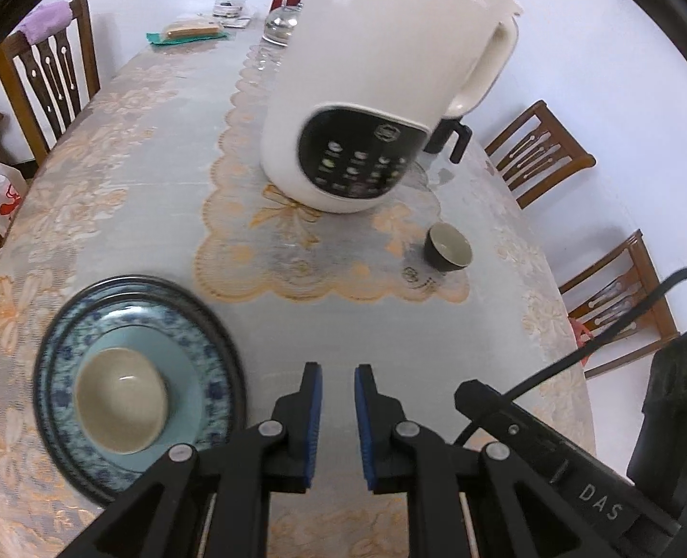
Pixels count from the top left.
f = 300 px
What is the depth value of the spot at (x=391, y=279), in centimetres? 29.5cm.
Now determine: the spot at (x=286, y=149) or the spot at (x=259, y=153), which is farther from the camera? The spot at (x=259, y=153).
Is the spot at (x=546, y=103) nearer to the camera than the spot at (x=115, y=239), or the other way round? The spot at (x=115, y=239).
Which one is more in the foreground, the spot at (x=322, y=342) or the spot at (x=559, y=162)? The spot at (x=322, y=342).
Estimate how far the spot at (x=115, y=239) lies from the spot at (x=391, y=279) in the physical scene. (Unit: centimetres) 27.5cm.
